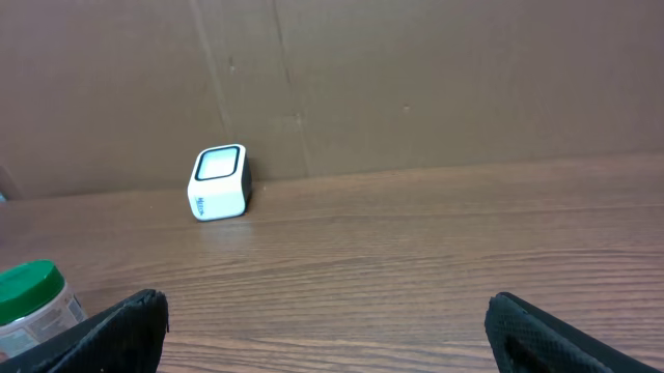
the green-lidded jar at column 43, row 311 position wrt fingertips: Left 27.5 cm, down 17.1 cm and forward 16.6 cm.
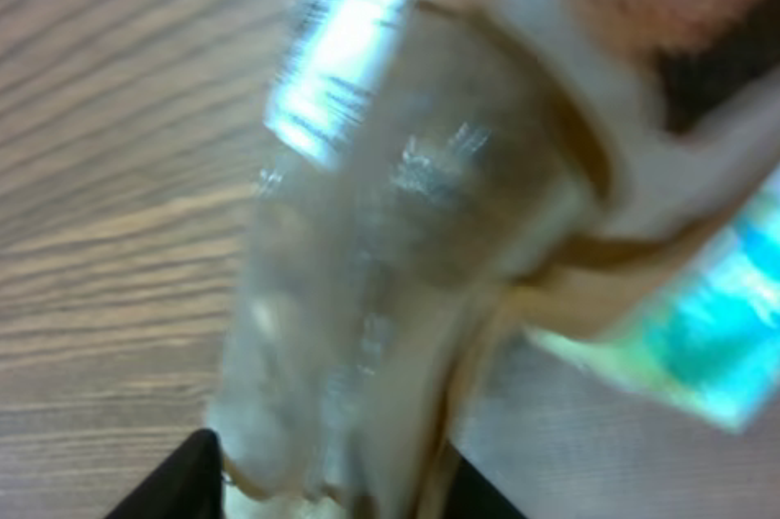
the white barcode label at column 351, row 13 position wrt fingertips: Right 0.7 cm, up 7.3 cm and forward 9.3 cm.
